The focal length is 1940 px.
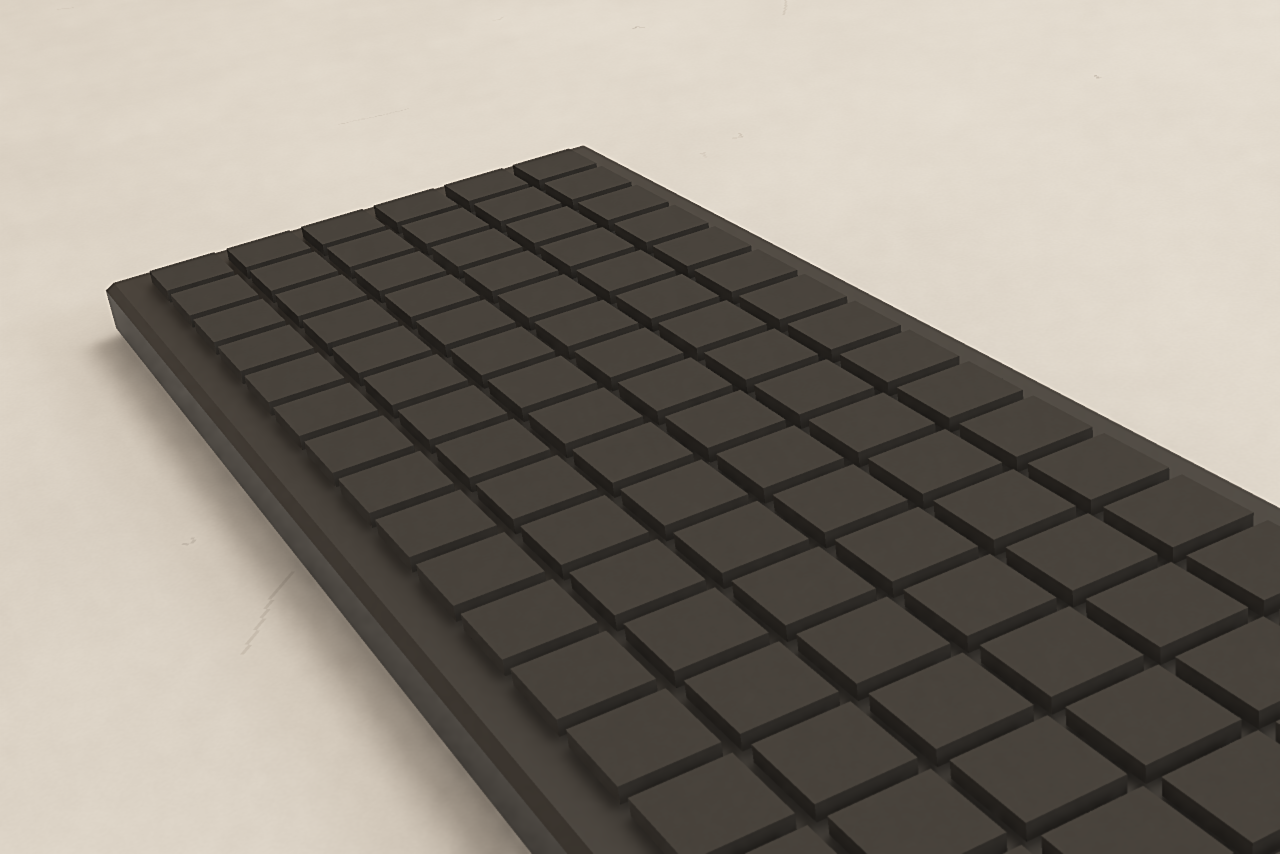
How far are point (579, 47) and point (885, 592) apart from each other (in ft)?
1.253

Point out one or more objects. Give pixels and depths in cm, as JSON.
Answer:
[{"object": "keyboard", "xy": [729, 534], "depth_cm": 31.3}]

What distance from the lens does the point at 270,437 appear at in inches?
14.75

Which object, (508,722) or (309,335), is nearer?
(508,722)

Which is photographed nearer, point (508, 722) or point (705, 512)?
point (508, 722)

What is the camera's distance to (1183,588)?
0.282 m

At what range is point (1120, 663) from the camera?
268 millimetres

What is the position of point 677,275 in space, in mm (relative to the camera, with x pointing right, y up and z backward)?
(8, 32, -413)

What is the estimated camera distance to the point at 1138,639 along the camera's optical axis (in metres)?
0.274

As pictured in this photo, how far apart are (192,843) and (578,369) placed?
128 mm

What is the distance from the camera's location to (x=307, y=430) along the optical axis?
1.208 ft

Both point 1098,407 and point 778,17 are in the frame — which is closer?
point 1098,407

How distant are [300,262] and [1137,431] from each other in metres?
0.196

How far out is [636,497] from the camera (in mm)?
328

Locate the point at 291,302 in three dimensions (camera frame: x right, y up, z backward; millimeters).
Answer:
(-77, 27, -428)

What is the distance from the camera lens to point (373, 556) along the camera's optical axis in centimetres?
32.8

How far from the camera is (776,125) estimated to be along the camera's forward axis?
1.789 ft

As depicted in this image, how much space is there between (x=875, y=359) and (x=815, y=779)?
12.6cm
